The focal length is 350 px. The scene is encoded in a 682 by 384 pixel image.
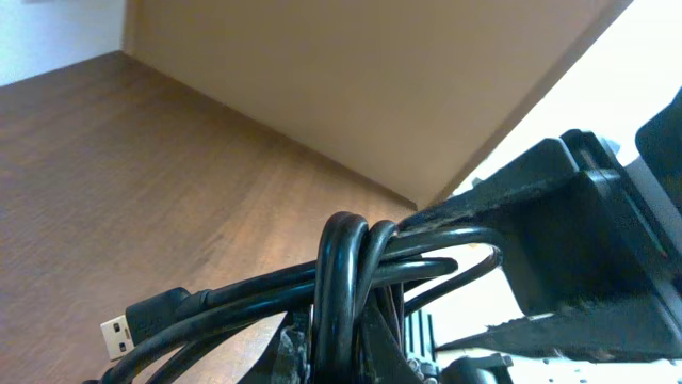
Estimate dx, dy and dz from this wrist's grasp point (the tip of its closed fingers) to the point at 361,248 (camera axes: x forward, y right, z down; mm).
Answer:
(0, 6, -18)

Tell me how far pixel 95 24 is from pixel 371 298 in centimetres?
85.0

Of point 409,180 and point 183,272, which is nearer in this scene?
point 183,272

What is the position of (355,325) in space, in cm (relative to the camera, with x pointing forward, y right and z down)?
(8.2, 0.3, 3.1)

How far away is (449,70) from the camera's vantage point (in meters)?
0.71

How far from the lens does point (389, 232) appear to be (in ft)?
0.34

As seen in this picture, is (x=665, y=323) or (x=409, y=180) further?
(x=409, y=180)

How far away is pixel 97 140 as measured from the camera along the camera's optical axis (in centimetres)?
56.4

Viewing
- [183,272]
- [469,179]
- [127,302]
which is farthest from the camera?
[469,179]

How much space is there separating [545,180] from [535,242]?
0.04 m

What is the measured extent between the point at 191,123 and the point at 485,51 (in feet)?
2.01

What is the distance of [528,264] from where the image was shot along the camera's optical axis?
0.553ft

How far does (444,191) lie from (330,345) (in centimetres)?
82.2

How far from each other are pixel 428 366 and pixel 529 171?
1.386ft

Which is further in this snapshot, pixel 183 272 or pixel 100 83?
pixel 100 83

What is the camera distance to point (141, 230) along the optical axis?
481 millimetres

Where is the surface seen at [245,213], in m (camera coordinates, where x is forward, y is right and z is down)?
(0.598, -0.166, 0.037)

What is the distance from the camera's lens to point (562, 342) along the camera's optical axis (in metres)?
0.13

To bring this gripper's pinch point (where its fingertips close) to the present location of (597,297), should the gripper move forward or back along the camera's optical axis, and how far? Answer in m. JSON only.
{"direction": "forward", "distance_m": 0.041}

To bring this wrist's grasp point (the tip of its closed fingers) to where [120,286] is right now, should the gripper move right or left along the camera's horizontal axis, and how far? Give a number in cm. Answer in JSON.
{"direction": "left", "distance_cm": 26.6}

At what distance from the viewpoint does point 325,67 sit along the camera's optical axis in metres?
0.75

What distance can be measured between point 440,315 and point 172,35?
81.6 cm

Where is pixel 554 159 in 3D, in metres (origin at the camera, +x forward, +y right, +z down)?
(0.145, 0.090, -0.014)

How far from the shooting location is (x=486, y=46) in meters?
0.68

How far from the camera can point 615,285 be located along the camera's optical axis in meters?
0.13

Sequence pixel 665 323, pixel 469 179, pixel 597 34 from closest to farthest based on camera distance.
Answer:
pixel 665 323
pixel 597 34
pixel 469 179

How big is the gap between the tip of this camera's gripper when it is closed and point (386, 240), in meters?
0.03
